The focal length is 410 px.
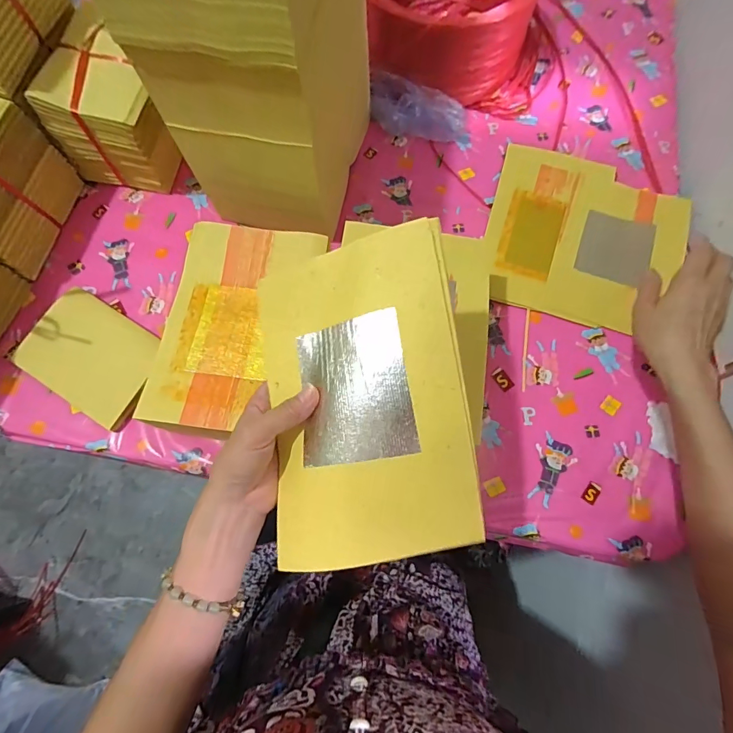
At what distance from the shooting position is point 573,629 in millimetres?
658

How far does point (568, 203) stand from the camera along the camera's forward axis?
0.566 m

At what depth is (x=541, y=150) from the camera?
0.596m

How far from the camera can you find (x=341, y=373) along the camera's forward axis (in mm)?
296

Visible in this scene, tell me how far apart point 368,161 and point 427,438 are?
46.8cm

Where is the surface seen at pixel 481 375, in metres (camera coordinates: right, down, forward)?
(0.113, 0.009, 0.399)

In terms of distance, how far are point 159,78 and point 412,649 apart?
2.051 ft

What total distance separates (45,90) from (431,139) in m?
0.479

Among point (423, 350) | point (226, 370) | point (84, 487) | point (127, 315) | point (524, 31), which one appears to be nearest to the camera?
point (423, 350)

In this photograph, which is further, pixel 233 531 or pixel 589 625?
pixel 589 625

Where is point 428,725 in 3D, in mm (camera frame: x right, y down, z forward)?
(39, 225, 254)

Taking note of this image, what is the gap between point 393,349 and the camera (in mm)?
287

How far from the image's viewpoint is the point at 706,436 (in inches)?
13.34

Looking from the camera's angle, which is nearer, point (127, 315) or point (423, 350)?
point (423, 350)

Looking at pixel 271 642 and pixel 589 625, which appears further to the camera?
pixel 589 625

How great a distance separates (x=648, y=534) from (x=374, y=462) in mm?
353

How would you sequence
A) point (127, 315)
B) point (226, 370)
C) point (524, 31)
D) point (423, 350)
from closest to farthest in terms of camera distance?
point (423, 350) < point (226, 370) < point (127, 315) < point (524, 31)

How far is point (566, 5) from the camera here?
68.4cm

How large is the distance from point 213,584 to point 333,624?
0.203 m

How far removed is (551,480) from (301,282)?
0.354 meters

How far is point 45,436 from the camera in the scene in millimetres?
476

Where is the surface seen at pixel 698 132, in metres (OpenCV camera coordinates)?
(0.476, -0.336, 0.581)

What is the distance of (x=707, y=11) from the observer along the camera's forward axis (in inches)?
24.47
